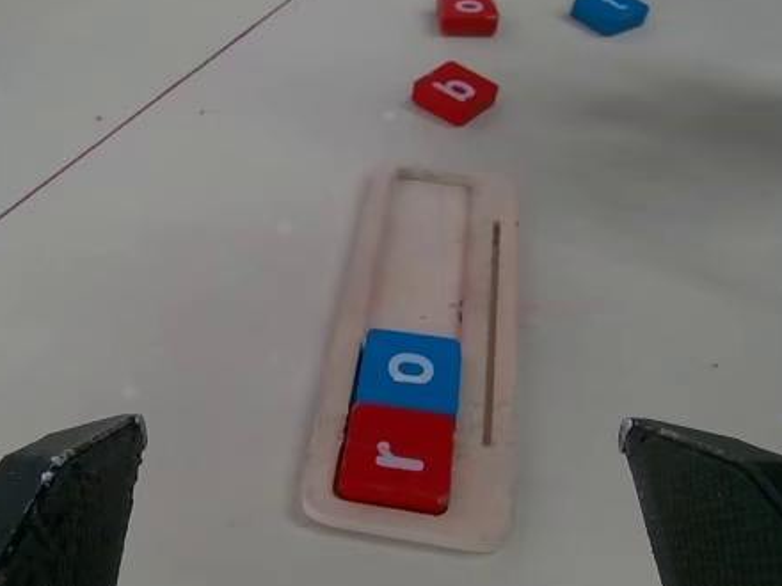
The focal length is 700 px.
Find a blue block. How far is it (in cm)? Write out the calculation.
Pixel: (409, 368)
Endpoints: (361, 363), (459, 378)
Size in the image = sqrt((459 - 361)^2 + (378 - 363)^2) = 99 px
True size ≈ 3.0 cm
Depth = focal length * true size / size in the image = 700 * 3.0 / 99 = 21.2 cm
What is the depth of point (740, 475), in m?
0.075
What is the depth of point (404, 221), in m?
0.268
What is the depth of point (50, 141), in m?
0.293
